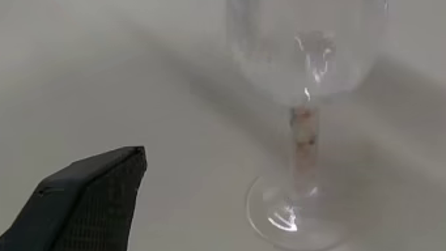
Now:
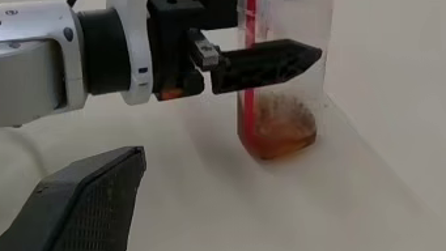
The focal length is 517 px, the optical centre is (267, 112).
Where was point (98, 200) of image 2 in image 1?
on the gripper
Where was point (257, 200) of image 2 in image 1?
[172, 54]
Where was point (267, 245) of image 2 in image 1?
[185, 78]
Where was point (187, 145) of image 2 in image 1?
[107, 33]
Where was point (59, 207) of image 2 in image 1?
on the gripper
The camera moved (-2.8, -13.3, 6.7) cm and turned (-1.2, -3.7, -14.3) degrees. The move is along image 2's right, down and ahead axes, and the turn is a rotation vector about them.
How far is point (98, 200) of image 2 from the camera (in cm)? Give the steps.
Match in image 1: it moves with the camera, so can't triangulate
Estimated depth: about 7.8 cm
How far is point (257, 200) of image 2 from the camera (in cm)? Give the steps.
Match in image 1: (172, 54)
Lens distortion: small
Corrected for the turn = (172, 54) rotated by (1.2, 3.7, 14.3) degrees = (224, 26)
Parallax in y = 26 - 200 = -174 px
Pixels from centre = 26 - 112 = -86 px
Depth = (focal length * move down - pixels from centre * move ahead) / parallax = (517 * (-13.3) - (-86) * 6.7) / (-174) = (-6876.1 - (-576.2)) / (-174) = -6299.9 / (-174) = 36.2 cm
